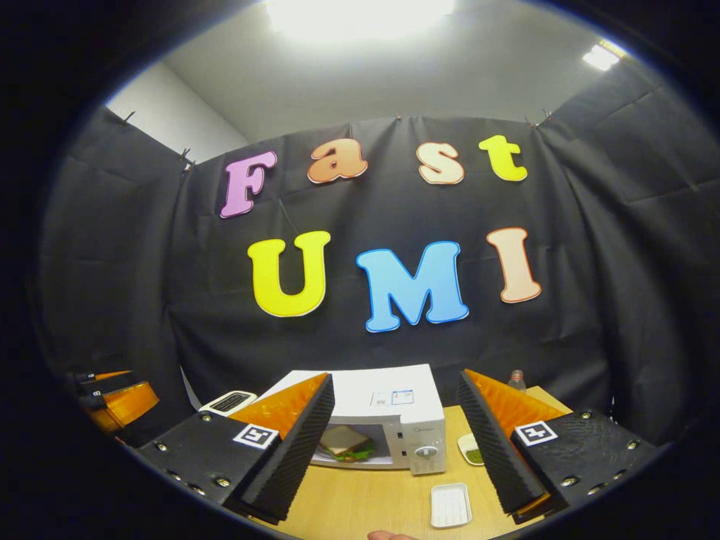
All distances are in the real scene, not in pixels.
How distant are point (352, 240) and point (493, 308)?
54.5 cm

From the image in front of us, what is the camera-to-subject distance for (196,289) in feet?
2.627

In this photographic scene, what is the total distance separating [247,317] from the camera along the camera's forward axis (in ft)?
2.521

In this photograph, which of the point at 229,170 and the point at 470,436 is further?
the point at 229,170

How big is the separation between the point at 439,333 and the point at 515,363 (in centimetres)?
31.3

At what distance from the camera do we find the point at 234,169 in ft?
2.723

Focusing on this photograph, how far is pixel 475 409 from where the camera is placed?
95 mm

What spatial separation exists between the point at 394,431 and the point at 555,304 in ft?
2.416

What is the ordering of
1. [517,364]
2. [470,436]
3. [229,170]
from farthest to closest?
[229,170]
[517,364]
[470,436]

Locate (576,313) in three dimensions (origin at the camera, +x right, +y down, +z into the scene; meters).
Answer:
(0.771, 0.180, 0.588)

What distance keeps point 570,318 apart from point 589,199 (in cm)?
52.5

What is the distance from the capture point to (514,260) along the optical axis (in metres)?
0.713

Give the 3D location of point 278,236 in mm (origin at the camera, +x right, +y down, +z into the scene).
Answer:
(-283, -130, 790)

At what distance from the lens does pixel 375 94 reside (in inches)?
56.48

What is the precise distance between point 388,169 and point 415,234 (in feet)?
0.987

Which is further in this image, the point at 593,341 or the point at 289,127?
the point at 289,127

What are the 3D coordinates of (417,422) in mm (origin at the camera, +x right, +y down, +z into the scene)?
(87, 295, 323)

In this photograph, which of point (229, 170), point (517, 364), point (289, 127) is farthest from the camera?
point (289, 127)

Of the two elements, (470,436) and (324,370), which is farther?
(324,370)

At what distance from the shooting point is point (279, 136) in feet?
2.811

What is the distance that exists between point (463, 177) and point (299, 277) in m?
0.720

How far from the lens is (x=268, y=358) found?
749 mm

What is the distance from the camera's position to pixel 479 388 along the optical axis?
108 mm
